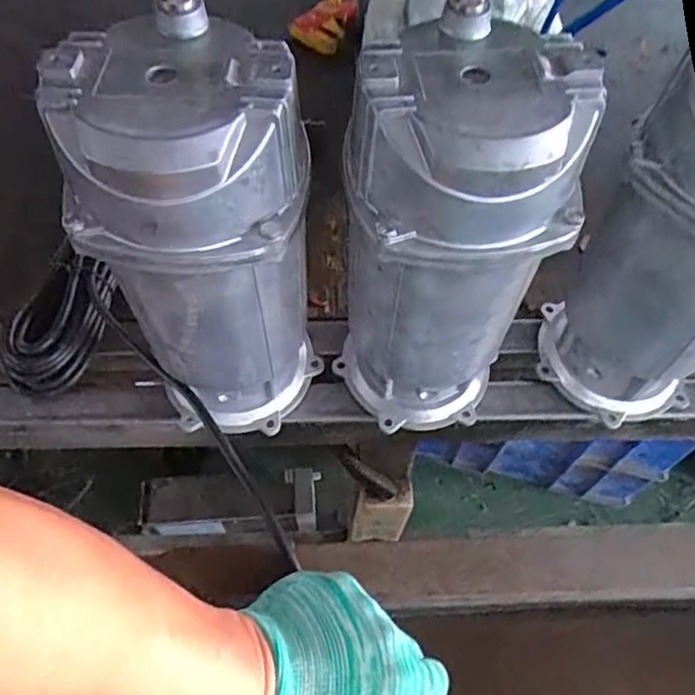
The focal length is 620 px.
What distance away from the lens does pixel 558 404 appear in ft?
1.774

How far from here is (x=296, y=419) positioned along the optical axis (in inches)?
20.90

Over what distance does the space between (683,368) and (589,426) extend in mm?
106

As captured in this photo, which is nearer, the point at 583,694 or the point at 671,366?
the point at 671,366

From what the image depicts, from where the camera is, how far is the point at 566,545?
18.67 inches

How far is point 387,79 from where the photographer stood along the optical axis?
293 millimetres

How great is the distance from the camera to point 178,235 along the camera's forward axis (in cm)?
31.1

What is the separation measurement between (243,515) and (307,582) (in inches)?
35.51

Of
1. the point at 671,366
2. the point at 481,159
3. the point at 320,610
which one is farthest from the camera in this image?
the point at 671,366

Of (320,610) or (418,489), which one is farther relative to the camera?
(418,489)

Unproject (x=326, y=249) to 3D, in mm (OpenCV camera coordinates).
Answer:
(-21, -99, 626)

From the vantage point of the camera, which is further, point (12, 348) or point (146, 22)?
point (12, 348)

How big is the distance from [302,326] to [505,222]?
0.202 meters

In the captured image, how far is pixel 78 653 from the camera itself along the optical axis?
235mm

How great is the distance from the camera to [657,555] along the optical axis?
483 millimetres

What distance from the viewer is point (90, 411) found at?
1.746 ft

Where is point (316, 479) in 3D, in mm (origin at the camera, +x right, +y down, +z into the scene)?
(-60, 252, 1208)

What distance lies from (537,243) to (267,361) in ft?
0.662

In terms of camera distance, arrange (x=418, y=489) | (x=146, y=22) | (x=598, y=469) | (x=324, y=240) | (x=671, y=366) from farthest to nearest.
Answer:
(x=418, y=489), (x=598, y=469), (x=324, y=240), (x=671, y=366), (x=146, y=22)

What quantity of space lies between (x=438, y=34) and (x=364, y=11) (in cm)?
50.1

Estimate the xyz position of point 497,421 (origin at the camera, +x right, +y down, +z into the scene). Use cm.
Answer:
(13.0, 6.4, 54.2)

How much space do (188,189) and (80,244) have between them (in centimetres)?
7.8

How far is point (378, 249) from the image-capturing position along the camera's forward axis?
32.9 cm
